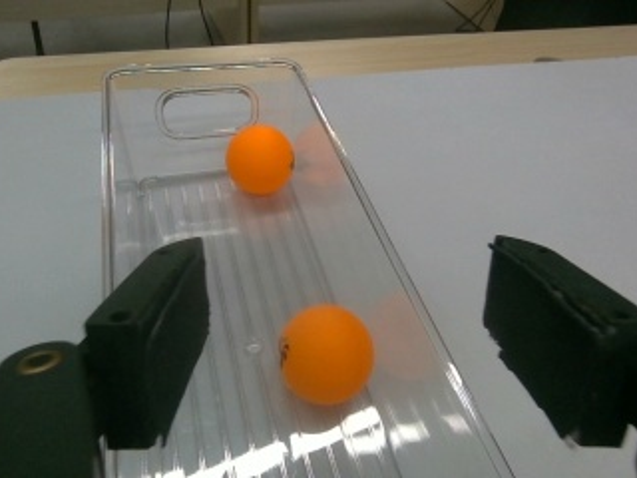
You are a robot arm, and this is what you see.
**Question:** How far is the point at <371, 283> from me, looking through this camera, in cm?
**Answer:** 23.7 centimeters.

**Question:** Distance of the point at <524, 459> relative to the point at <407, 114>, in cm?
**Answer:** 24.8 centimeters.

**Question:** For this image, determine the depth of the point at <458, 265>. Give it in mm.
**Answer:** 253 millimeters.

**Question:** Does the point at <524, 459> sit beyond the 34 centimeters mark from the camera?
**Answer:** No.

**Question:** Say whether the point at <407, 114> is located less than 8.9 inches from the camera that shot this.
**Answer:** No.

